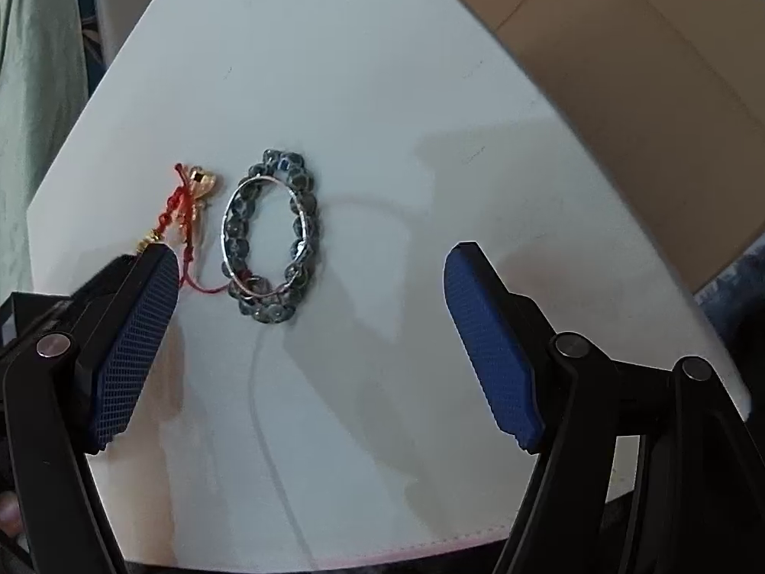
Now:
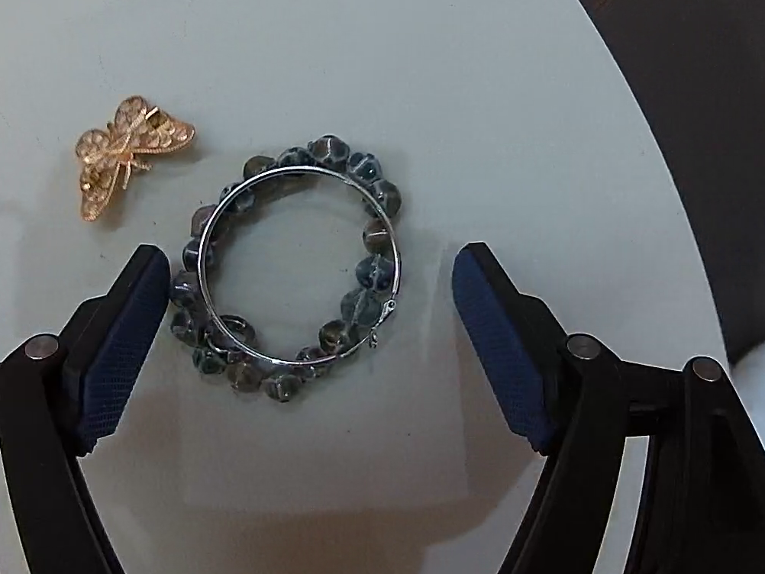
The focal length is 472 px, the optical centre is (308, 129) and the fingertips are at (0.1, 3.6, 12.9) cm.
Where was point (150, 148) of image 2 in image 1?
[201, 193]
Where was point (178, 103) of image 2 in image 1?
[210, 158]
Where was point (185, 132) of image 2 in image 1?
[211, 178]
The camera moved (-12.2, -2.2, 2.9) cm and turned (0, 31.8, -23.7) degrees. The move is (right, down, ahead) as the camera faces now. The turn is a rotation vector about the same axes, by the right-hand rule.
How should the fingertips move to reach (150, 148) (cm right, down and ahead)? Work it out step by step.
Same point in image 1: (201, 193)
Lens distortion: small
Corrected for the turn = (201, 193) rotated by (0, -31.8, 23.7) degrees = (-175, 82)
Shift in x = -175 - 150 = -325 px
Pixels from centre = -175 - 308 = -483 px
Depth = (focal length * move right - pixels from centre * move ahead) / shift = (472 * (-12.2) - (-483) * 2.9) / (-325) = (-5758.4 - (-1400.7)) / (-325) = -4357.7 / (-325) = 13.4 cm
Right of the camera ~ -4.7 cm
Down from the camera ~ 0.6 cm
From the fingertips = (right, down, depth) - fingertips = (-4.7, 0.6, 13.4) - (0.1, 3.6, 12.9) = (-4.8, -3.0, 0.5) cm
Between the fingers? no
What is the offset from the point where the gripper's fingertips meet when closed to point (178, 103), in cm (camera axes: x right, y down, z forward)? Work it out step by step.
Same point in image 1: (210, 158)
Lens distortion: small
Corrected for the turn = (210, 158) rotated by (0, -31.8, 23.7) degrees = (-136, 44)
Shift in x = -136 - 178 = -314 px
Pixels from centre = -136 - 308 = -444 px
Depth = (focal length * move right - pixels from centre * move ahead) / shift = (472 * (-12.2) - (-444) * 2.9) / (-314) = (-5758.4 - (-1287.6)) / (-314) = -4470.8 / (-314) = 14.2 cm
Right of the camera = (x - centre x) * depth / focal length = (178 - 308) * 14.2 / 472 = -3.9 cm
Down from the camera = (y - centre y) * depth / focal length = (103 - 129) * 14.2 / 472 = -0.8 cm
From the fingertips = (right, down, depth) - fingertips = (-3.9, -0.8, 14.2) - (0.1, 3.6, 12.9) = (-4.0, -4.4, 1.3) cm
Between the fingers? no
